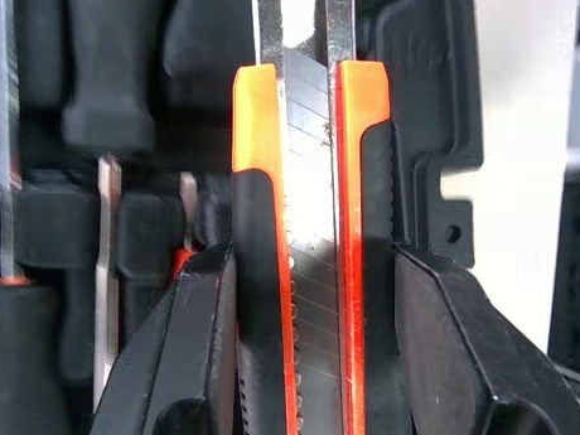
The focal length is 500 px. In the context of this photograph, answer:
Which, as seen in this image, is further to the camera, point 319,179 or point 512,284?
point 512,284

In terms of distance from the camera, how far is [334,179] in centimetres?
10.6

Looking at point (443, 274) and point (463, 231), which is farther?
point (463, 231)

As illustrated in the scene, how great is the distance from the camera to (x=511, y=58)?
0.581 ft

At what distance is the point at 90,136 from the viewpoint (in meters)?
0.122

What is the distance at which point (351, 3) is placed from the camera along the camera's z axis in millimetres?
115

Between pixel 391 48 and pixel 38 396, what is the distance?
0.410 ft

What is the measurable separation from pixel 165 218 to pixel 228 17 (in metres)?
0.052

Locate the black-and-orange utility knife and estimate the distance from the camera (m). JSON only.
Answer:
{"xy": [310, 220], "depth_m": 0.104}

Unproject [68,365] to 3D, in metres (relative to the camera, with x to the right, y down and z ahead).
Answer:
(-0.055, 0.037, 0.120)

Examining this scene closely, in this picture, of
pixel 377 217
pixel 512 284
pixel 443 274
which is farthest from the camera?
pixel 512 284

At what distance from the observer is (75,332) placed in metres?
0.121

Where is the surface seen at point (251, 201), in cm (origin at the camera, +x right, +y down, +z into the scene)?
(-0.8, -0.3, 10.4)

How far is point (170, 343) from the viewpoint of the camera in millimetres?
67

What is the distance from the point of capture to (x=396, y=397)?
100 millimetres

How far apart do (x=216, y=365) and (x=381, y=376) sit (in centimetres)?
4.6

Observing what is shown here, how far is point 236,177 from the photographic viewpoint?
108 millimetres

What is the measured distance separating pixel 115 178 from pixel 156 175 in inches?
0.42
